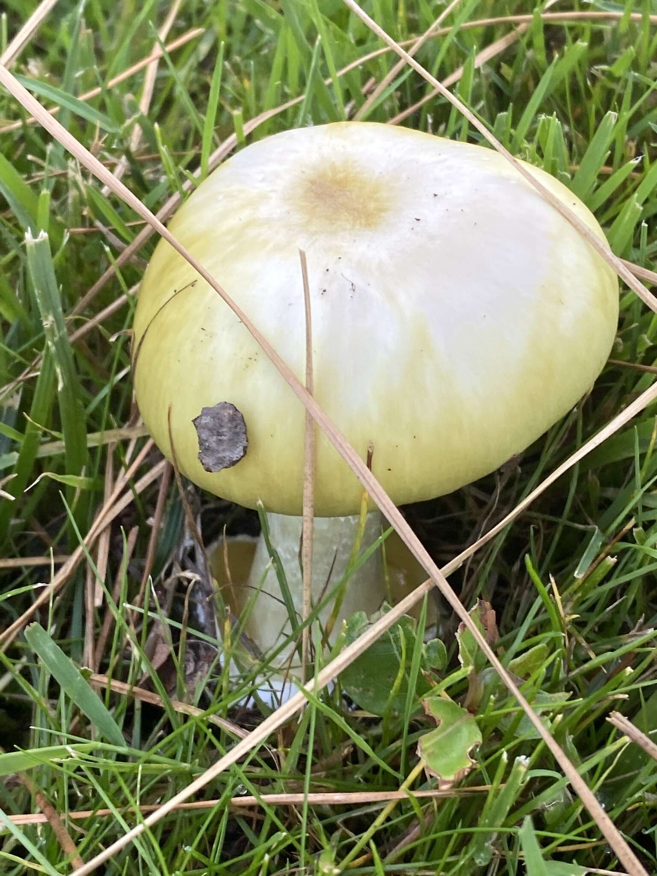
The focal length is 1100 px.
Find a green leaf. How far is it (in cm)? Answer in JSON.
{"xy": [59, 350], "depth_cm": 21.9}
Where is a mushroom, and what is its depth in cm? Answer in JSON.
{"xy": [388, 333], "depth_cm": 17.3}
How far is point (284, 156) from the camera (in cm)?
20.3
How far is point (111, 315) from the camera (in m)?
0.26
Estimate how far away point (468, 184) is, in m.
0.19
